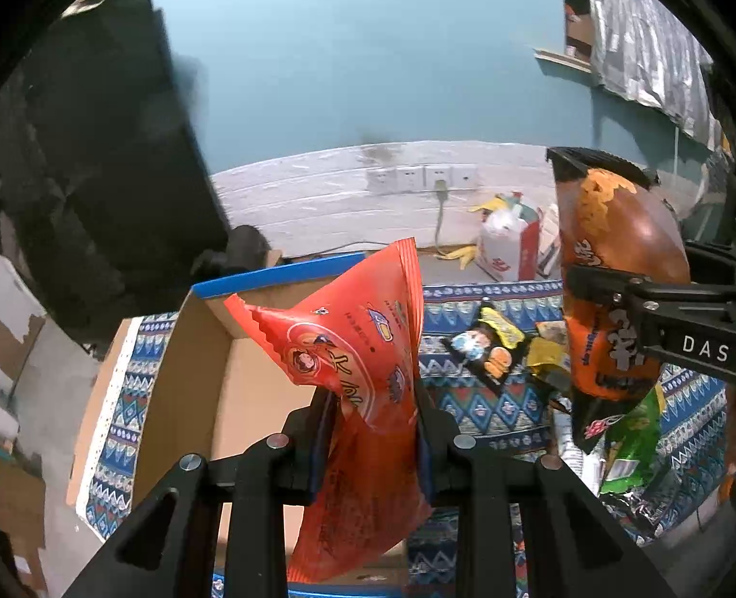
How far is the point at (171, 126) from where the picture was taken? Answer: 56 cm
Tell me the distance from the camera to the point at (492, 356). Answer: 30 cm
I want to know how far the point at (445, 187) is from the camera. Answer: 84 cm
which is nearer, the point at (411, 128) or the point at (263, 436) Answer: the point at (263, 436)
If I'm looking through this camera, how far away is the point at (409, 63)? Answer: 57 cm
